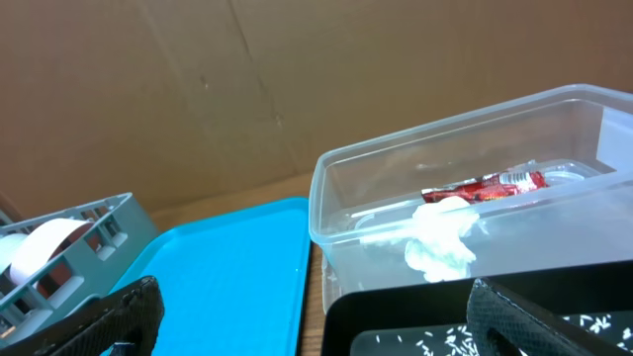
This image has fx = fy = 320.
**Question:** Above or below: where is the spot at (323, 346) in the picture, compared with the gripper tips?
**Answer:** In the picture, the spot at (323, 346) is below the gripper tips.

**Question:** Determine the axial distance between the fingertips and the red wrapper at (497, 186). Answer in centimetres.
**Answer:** 25.4 centimeters.

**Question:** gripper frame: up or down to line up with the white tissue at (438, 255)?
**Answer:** The gripper should go down.

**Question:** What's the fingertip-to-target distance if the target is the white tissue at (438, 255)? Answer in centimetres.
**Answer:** It's 20.5 centimeters.

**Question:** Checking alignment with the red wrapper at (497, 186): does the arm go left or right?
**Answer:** Pretty sure it's right.

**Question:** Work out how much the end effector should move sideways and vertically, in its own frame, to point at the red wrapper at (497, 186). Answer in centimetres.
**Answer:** Shift 20.6 centimeters to the right and 8.9 centimeters down.

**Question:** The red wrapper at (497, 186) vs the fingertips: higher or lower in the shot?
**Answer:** The red wrapper at (497, 186) is higher in the shot.

